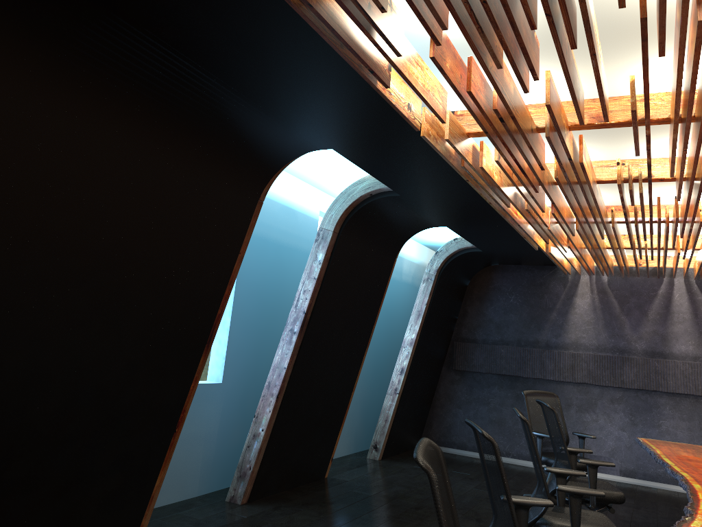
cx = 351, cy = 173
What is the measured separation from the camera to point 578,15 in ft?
11.7

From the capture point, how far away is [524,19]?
267cm

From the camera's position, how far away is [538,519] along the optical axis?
155 inches

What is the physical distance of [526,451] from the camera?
925 centimetres

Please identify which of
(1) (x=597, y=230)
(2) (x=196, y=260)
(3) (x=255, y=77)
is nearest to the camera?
(3) (x=255, y=77)

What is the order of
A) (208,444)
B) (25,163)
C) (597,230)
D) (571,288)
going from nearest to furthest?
(25,163) → (208,444) → (597,230) → (571,288)

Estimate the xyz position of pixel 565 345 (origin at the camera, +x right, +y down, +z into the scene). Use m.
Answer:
(3.37, 2.70, 9.42)

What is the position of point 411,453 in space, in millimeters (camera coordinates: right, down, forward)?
(947, 4365, 9382)

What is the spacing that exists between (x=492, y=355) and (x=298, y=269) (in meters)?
4.04

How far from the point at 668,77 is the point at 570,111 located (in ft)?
2.72

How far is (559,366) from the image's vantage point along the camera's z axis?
30.7 ft

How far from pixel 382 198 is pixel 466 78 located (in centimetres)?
294

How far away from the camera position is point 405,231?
23.8 ft

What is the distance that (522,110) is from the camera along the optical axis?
12.1 ft

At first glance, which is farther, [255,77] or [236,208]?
[236,208]

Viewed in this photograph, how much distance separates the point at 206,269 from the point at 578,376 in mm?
6934

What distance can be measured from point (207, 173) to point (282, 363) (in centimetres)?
249

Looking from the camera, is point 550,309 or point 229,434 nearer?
point 229,434

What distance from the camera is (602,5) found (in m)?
3.44

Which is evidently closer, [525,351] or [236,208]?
[236,208]

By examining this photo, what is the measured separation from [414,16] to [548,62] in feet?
3.57

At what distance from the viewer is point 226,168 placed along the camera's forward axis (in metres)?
4.49

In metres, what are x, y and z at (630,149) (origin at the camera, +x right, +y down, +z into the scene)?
(2.65, -0.22, 5.69)
